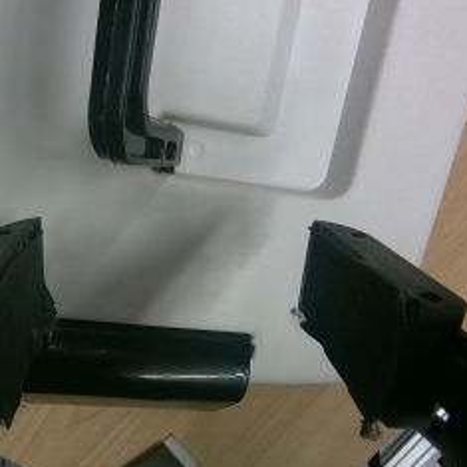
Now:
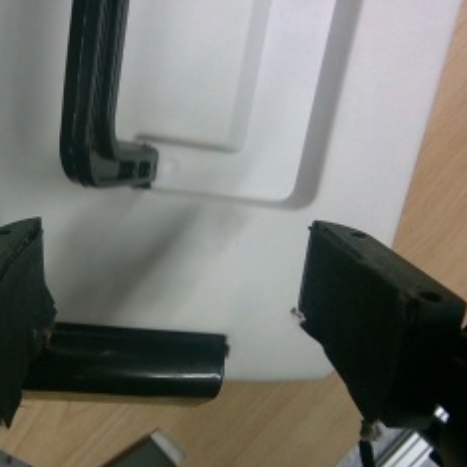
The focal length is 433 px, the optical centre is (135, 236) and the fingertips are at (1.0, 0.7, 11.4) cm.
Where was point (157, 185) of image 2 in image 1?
[181, 170]
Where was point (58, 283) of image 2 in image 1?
[63, 281]
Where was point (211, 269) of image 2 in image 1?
[238, 263]
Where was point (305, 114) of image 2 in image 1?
[340, 96]
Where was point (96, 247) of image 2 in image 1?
[114, 237]
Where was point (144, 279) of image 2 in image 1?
[166, 273]
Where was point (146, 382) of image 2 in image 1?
[161, 385]
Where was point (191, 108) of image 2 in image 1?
[220, 85]
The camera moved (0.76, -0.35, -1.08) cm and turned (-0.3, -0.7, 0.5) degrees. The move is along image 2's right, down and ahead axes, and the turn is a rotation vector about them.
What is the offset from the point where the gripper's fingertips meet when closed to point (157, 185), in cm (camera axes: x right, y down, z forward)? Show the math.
Same point in image 1: (181, 170)
Lens distortion: small
Corrected for the turn = (181, 170) rotated by (0.3, 0.7, -0.5) degrees = (186, 167)
Shift in x = 186 − 157 = 29 px
Pixels from centre = 186 − 135 = 51 px
Depth = (focal length × move right − pixels from centre × move ahead) / shift = (433 × 0.76 − 51 × (-1.08)) / 29 = (329.08 − (-55.08)) / 29 = 384.16 / 29 = 13.2 cm
Right of the camera = (x − centre x) × depth / focal length = (157 − 135) × 13.2 / 433 = 0.7 cm
Down from the camera = (y − centre y) × depth / focal length = (185 − 236) × 13.2 / 433 = -1.6 cm
From the fingertips = (right, down, depth) − fingertips = (0.7, -1.6, 13.2) − (1.0, 0.7, 11.4) = (-0.3, -2.3, 1.8) cm
Between the fingers? no
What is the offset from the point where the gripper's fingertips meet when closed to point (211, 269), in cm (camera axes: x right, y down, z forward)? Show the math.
Same point in image 1: (238, 263)
Lens distortion: small
Corrected for the turn = (238, 263) rotated by (0.3, 0.7, -0.5) degrees = (244, 260)
Shift in x = 244 − 211 = 33 px
Pixels from centre = 244 − 135 = 109 px
Depth = (focal length × move right − pixels from centre × move ahead) / shift = (433 × 0.76 − 109 × (-1.08)) / 33 = (329.08 − (-117.72)) / 33 = 446.8 / 33 = 13.5 cm
Right of the camera = (x − centre x) × depth / focal length = (211 − 135) × 13.5 / 433 = 2.4 cm
Down from the camera = (y − centre y) × depth / focal length = (269 − 236) × 13.5 / 433 = 1.0 cm
From the fingertips = (right, down, depth) − fingertips = (2.4, 1.0, 13.5) − (1.0, 0.7, 11.4) = (1.4, 0.3, 2.1) cm
Between the fingers? no
